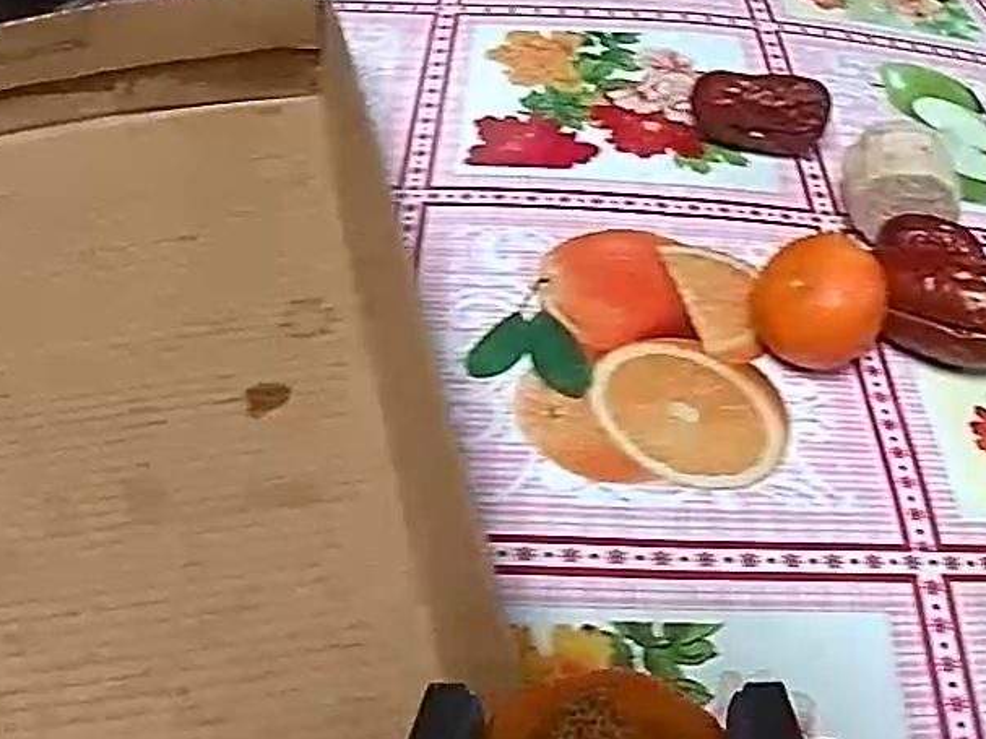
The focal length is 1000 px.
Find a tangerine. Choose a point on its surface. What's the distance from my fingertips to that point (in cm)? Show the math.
Where the fingertips would meet: at (598, 716), depth: about 13.1 cm
Tangerine: at (817, 302), depth: about 23.4 cm
Ahead = object depth - fingertip depth = 23.4 - 13.1 = 10.3 cm
Right of the fingertips: about 5.2 cm
Down from the fingertips: about -7.1 cm
Distance = sqrt(ahead^2 + right^2 + down^2) = sqrt(10.3^2 + 5.2^2 + (-7.1)^2) = 13.5 cm
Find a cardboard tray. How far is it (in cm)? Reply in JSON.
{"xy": [15, 494], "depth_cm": 19.3}
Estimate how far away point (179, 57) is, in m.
0.280
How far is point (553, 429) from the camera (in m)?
0.230
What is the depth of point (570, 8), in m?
0.364
